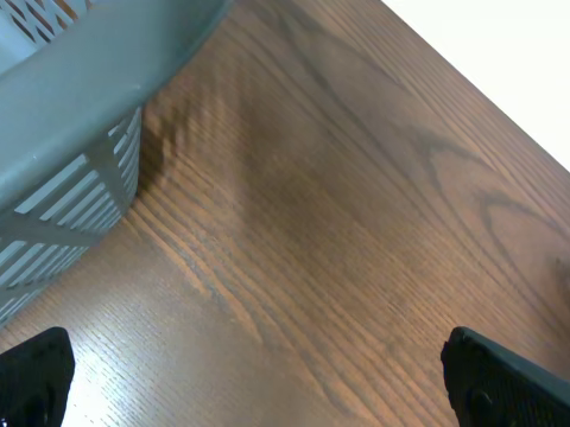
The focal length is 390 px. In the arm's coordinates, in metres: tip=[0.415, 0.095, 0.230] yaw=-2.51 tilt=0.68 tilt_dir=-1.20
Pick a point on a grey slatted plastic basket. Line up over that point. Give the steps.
Grey slatted plastic basket: at (7, 112)
Where the gripper would land: (193, 307)
Offset right in the image ≈ -0.056 m
Offset up in the image ≈ 0.051 m
Image right, in the arm's axes = (cos(yaw), sin(yaw)) = (cos(-2.51), sin(-2.51)) = (-0.807, -0.590)
Image up, in the arm's axes = (-sin(yaw), cos(yaw)) = (0.590, -0.807)
Move = offset right × image right + offset up × image up = -0.056 × (-0.807, -0.590) + 0.051 × (0.590, -0.807) = (0.075, -0.008) m
Target = tip + move = (0.415, 0.095) + (0.075, -0.008) = (0.490, 0.087) m
Length of the move = √(0.075² + (-0.008)²) = 0.075 m
Lined up already (within 0.02 m)? 0.075 ≥ 0.02, so no
